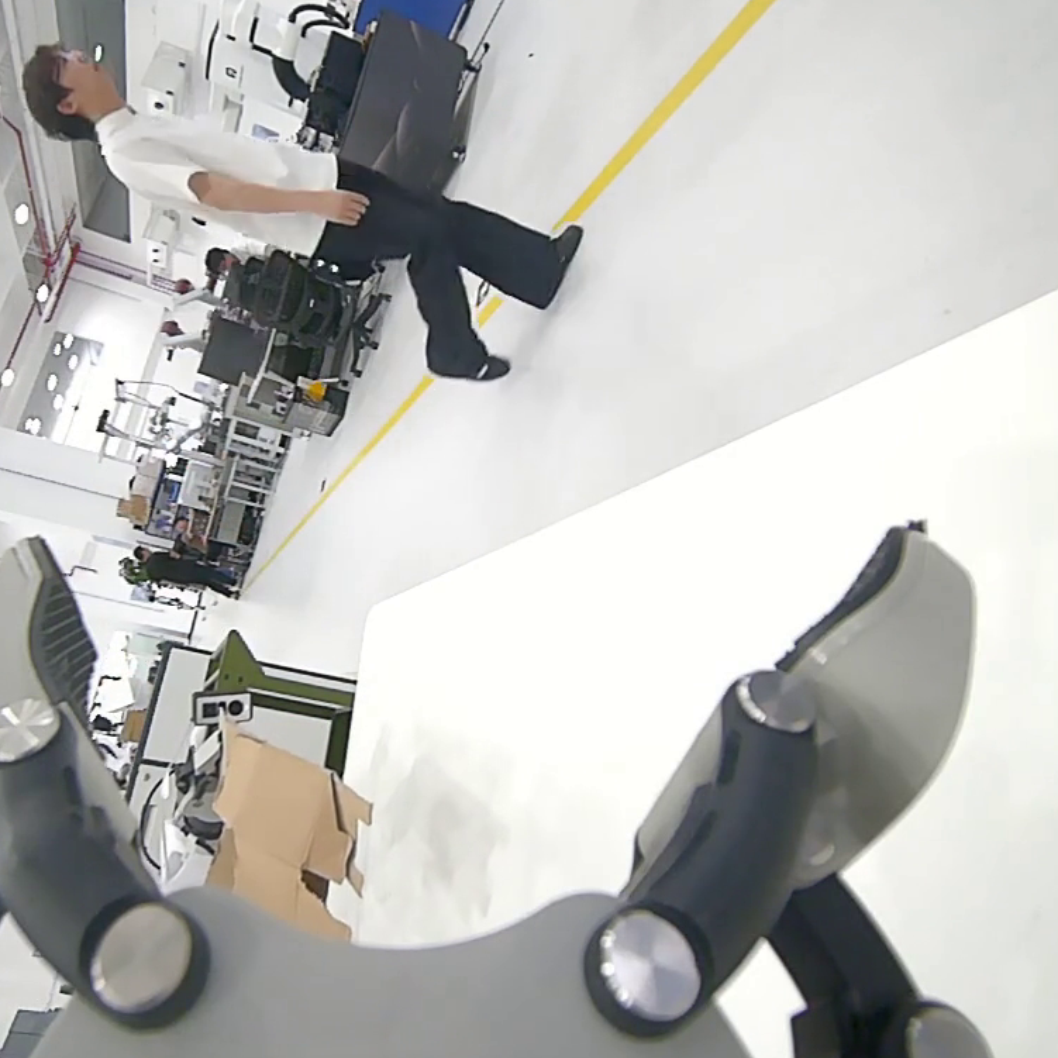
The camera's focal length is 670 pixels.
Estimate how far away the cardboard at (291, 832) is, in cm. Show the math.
True size ≈ 11.5 cm
Edges: (224, 823), (357, 841)
Size in the image = sqrt((357 - 224)^2 + (841 - 823)^2) = 134 px
Depth = focal length * true size / size in the image = 670 * 11.5 / 134 = 57.5 cm
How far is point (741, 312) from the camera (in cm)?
127.8
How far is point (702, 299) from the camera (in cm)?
138.6
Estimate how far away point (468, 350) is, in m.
2.030
